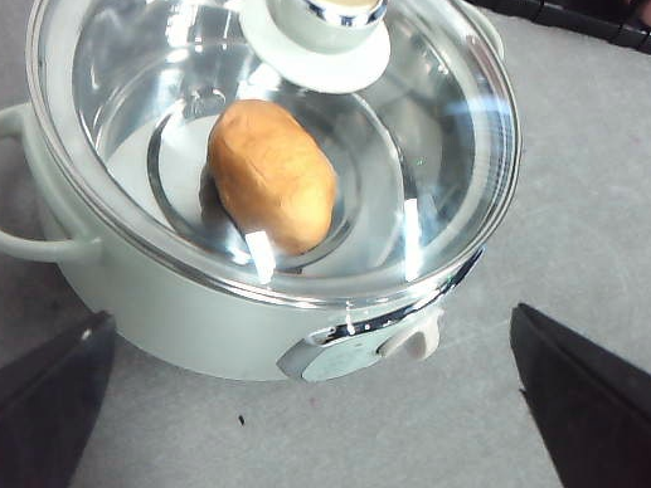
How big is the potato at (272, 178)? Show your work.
Actual span ≈ 8.7 cm
Opposite edges: (224, 111), (318, 242)
Span in the image = √((318 - 224)² + (242 - 111)²) = 161 px
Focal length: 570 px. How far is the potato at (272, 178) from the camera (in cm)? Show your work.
Depth = focal length × actual span / span in the image = 570 × 8.7 / 161 = 30.8 cm
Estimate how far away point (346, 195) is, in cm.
38.4
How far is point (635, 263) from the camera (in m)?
0.480
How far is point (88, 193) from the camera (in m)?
0.219
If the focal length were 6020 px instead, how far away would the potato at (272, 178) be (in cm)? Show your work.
Depth = focal length × actual span / span in the image = 6020 × 8.7 / 161 = 325.3 cm
